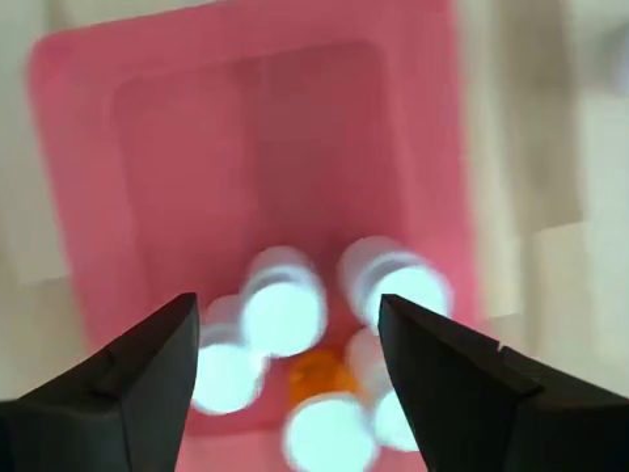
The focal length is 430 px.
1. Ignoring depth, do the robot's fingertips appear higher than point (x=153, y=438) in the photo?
Yes.
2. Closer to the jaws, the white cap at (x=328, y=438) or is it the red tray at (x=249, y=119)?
The white cap — that one's closer.
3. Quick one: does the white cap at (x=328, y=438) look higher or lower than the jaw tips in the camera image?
The white cap at (x=328, y=438) is lower in the camera image.
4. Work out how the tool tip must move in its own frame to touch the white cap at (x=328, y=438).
Shift 1.0 inches to the right, 4.2 inches down and 2.4 inches forward.
